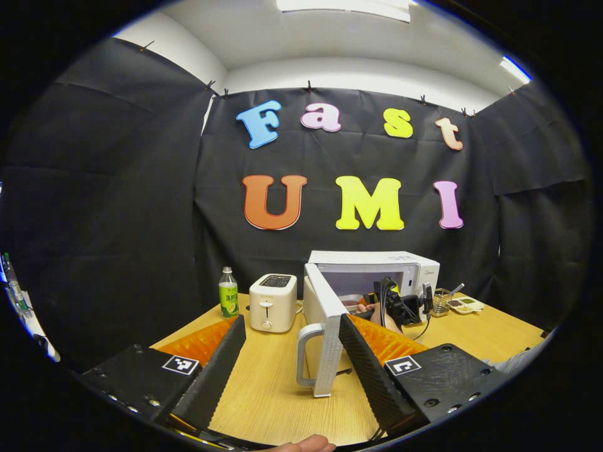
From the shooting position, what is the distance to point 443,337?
1.256ft

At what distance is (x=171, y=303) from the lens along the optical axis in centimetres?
74.1

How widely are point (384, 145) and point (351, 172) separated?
267 millimetres

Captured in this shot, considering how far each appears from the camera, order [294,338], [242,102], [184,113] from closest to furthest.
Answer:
[294,338] < [184,113] < [242,102]

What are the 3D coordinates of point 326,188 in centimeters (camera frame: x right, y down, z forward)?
(11.7, -19.8, 90.2)

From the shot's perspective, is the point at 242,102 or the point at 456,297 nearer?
the point at 456,297

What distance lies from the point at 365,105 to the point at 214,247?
1.189 metres

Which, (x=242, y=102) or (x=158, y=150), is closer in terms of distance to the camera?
(x=158, y=150)

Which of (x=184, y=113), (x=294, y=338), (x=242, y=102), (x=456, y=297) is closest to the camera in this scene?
(x=294, y=338)

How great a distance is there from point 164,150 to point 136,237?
18.55 inches

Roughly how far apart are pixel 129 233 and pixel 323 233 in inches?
33.40

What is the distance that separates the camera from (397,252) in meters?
0.734

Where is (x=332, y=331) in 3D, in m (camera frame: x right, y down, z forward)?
(0.038, 0.145, 0.209)

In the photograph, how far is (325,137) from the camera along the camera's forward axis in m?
0.913

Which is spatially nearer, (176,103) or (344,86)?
(176,103)

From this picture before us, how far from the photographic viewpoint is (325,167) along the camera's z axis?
2.981ft

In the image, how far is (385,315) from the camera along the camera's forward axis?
317 millimetres

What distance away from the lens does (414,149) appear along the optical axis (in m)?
0.876

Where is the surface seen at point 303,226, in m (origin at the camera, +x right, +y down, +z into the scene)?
(0.007, 0.005, 0.895)

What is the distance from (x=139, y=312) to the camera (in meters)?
0.578

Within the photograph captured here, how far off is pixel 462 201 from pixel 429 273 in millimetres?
694

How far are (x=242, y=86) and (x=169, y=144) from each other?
783mm

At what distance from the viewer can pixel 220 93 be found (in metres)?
1.046
